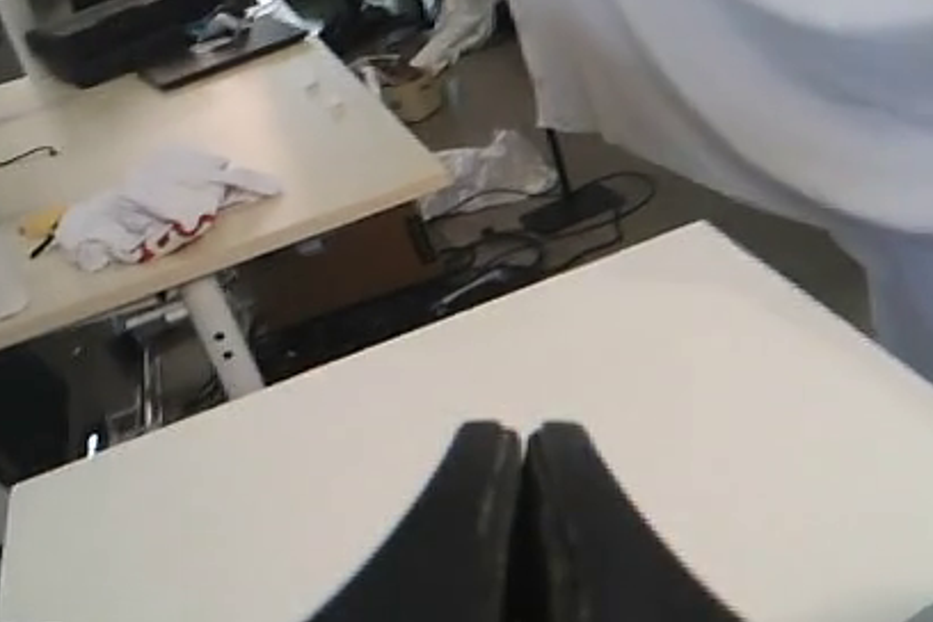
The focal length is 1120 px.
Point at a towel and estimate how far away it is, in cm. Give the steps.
Pixel: (161, 211)
Endpoints: (69, 257), (231, 165)
Size in the image = √((231 − 69)² + (257 − 165)²) = 186 px
Physical size ≈ 25.5 cm
Depth = focal length × physical size / size in the image = 1120 × 25.5 / 186 = 153.5 cm
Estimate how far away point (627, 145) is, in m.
2.035
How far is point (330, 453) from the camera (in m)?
0.945
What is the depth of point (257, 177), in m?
1.479
